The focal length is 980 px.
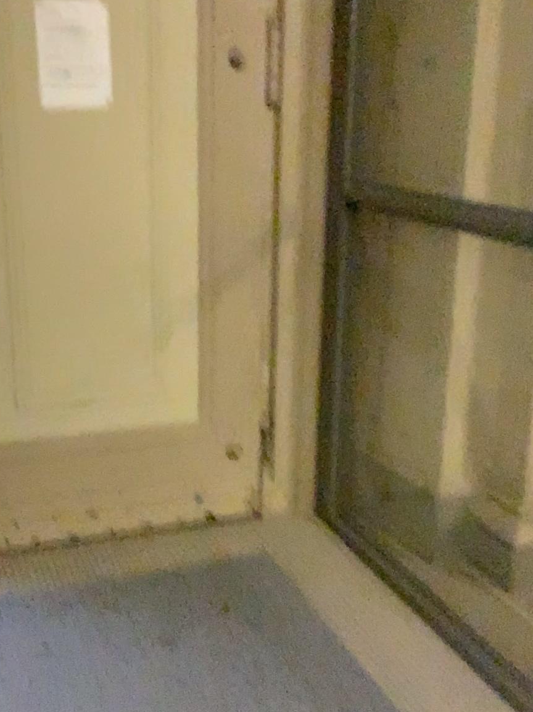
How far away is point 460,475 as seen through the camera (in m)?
3.10

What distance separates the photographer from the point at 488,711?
2442 mm

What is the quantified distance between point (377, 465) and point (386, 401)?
226mm

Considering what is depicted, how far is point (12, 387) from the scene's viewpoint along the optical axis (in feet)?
9.76

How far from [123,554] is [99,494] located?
0.69ft

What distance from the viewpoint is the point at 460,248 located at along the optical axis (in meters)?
2.97

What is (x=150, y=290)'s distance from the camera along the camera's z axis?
120 inches

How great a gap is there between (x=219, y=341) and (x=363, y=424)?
0.56 m

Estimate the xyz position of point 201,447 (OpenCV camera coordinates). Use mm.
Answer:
(-215, 302, 3231)

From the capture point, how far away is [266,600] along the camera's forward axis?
2.96 m

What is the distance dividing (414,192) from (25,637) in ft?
5.79

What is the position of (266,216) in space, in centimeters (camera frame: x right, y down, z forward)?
(0, -45, 315)

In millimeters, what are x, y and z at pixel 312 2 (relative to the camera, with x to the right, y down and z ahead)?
(140, -1075, 3010)

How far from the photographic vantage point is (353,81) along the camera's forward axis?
121 inches

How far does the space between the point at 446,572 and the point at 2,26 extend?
2.10 meters

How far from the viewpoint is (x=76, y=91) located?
2.84 m

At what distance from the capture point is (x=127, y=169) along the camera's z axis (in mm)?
2944
